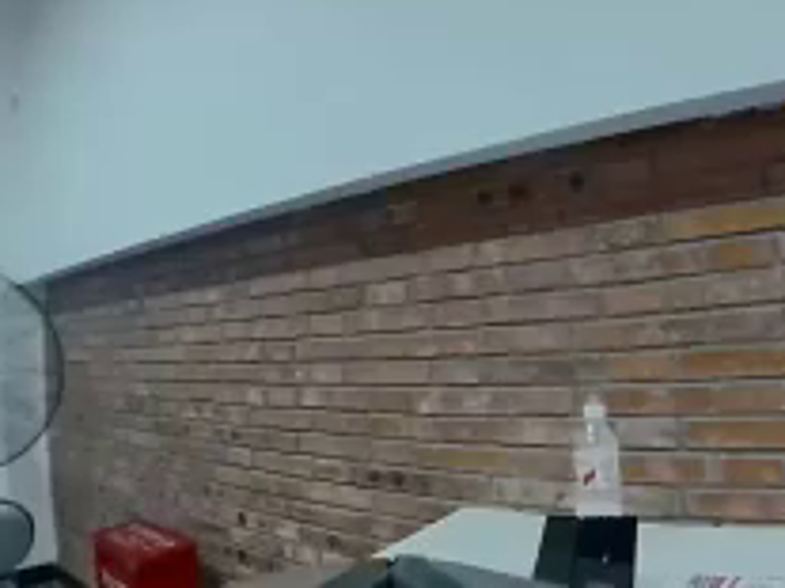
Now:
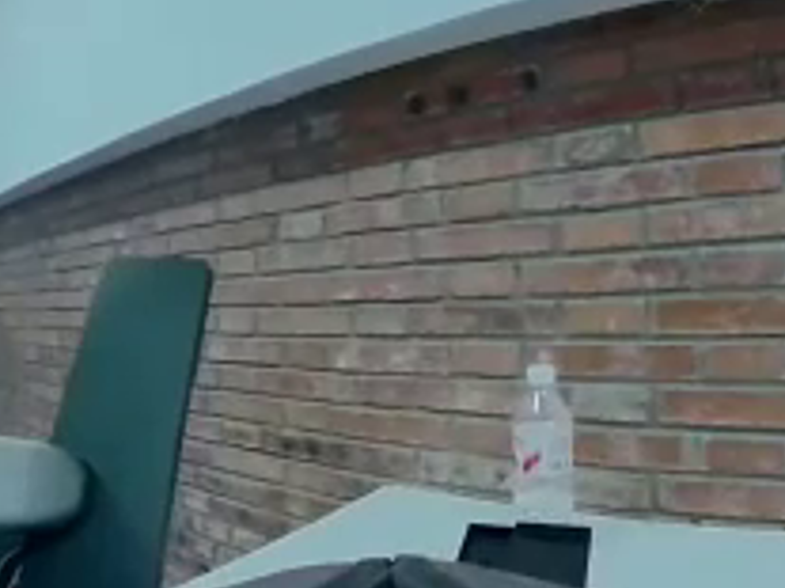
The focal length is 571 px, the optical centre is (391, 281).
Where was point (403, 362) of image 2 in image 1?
[477, 405]
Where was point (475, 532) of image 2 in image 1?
[556, 528]
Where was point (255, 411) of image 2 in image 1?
[346, 450]
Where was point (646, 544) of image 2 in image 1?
[674, 543]
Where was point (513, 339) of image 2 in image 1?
[568, 385]
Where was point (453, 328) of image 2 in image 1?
[518, 377]
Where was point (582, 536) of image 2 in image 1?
[632, 529]
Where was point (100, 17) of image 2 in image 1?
[196, 110]
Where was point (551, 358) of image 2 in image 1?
[599, 398]
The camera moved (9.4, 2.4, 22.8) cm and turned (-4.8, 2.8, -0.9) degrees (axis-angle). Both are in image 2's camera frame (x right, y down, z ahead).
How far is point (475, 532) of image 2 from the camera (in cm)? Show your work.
Match in image 1: (556, 528)
Lens distortion: too large to triangulate
Estimated depth: about 51.8 cm
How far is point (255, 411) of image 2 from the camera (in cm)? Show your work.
Match in image 1: (346, 450)
Lens distortion: small
Corrected for the turn = (346, 450) rotated by (4.8, -2.8, 0.9) degrees = (317, 399)
Shift in x = 317 - 255 = 62 px
Pixels from centre = 317 - 391 = -74 px
Depth = (focal length * move right - pixels from centre * move ahead) / shift = (571 * 9.4 - (-74) * 22.8) / 62 = (5367.4 - (-1687.2)) / 62 = 7054.6 / 62 = 113.8 cm
